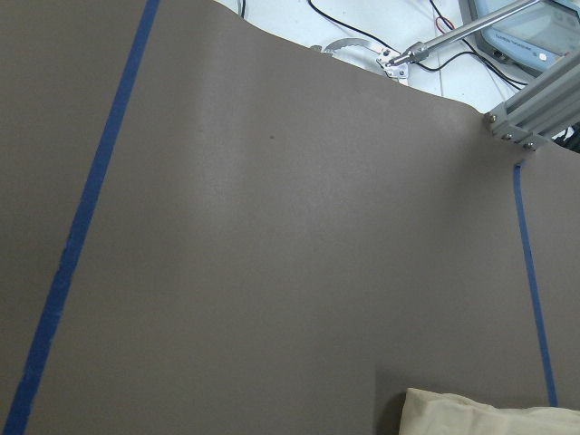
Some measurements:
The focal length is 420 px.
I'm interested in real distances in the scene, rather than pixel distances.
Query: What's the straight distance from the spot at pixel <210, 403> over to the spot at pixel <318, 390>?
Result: About 7 cm
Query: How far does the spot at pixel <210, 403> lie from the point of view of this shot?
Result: About 26 cm
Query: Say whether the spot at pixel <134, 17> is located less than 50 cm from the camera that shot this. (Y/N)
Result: Y
